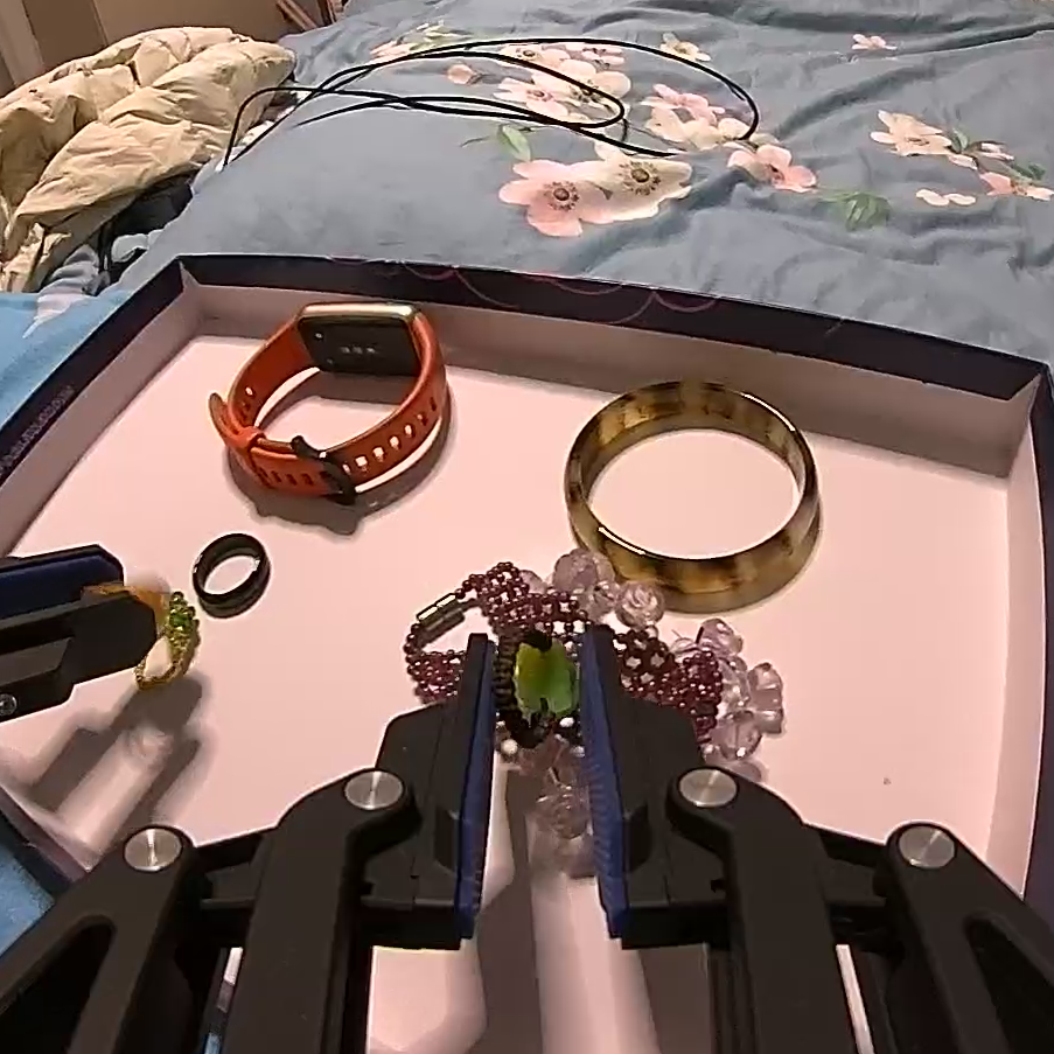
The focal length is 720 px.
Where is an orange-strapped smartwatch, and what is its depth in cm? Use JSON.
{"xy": [330, 337], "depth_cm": 21.4}
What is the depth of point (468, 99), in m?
0.501
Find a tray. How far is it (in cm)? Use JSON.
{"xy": [927, 642], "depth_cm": 13.9}
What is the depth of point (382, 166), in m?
0.459
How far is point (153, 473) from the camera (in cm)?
21.3
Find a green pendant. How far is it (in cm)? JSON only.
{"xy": [544, 674], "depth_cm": 12.3}
